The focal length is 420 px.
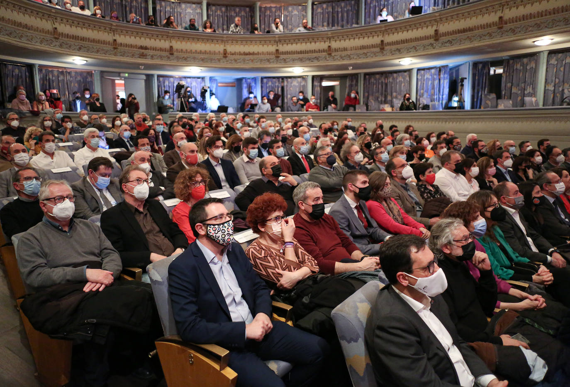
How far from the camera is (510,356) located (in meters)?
2.17

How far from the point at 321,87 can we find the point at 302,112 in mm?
2554

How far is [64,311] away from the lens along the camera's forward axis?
7.43ft

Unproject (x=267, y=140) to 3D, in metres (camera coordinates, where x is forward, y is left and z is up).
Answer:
(7.38, 0.31, 0.94)

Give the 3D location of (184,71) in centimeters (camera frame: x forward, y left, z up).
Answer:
(1609, 388, 473)

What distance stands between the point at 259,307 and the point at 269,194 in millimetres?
844

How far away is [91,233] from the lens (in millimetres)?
2762

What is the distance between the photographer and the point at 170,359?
2.12m

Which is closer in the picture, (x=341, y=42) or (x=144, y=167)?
(x=144, y=167)

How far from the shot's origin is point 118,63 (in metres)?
13.9

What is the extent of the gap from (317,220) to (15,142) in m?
4.34

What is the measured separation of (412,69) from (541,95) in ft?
14.8

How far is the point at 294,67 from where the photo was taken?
15.7 m

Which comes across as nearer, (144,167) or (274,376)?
(274,376)

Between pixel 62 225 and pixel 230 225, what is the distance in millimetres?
1188

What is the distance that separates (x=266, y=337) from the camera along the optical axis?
2213 millimetres

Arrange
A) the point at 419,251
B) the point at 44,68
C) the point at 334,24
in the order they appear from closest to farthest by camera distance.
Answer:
the point at 419,251
the point at 44,68
the point at 334,24

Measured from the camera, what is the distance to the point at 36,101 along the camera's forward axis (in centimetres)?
1105

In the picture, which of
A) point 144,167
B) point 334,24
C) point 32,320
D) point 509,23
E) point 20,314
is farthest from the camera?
point 334,24

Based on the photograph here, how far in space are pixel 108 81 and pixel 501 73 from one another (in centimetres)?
1360

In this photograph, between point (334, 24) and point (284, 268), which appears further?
point (334, 24)

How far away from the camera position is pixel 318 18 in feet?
56.0

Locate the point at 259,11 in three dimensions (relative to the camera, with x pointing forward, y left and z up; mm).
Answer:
(17562, 1061, 7702)
